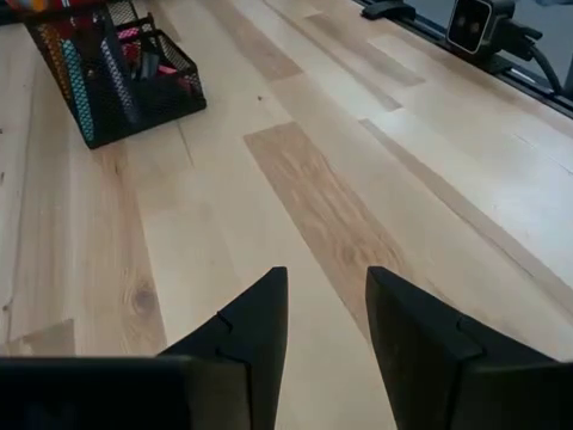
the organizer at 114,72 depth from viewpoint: 0.301 metres
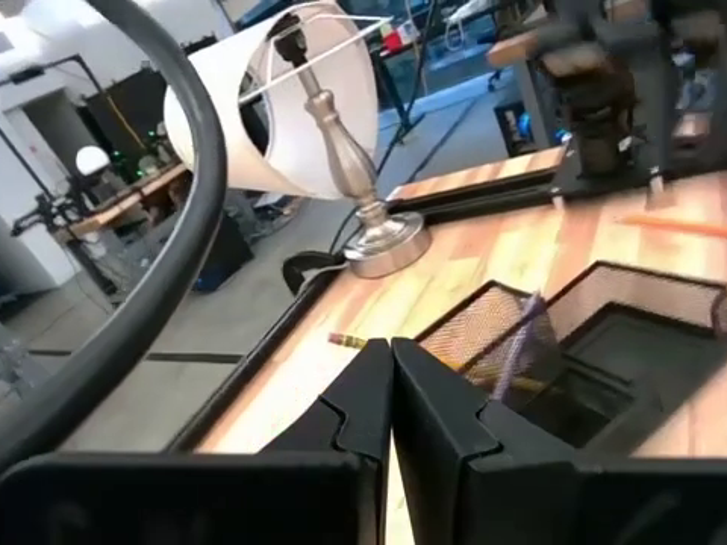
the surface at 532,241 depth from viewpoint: 0.592 metres
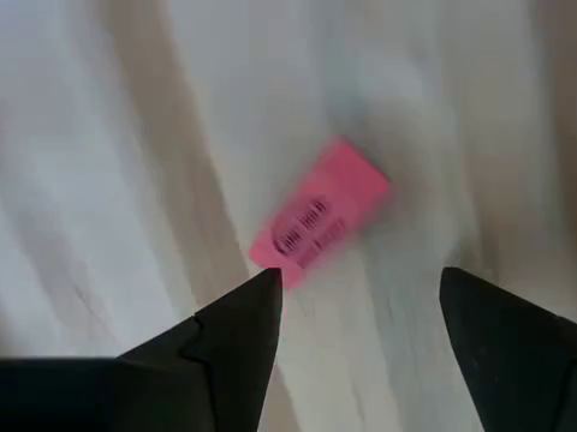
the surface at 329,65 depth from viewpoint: 0.103 metres
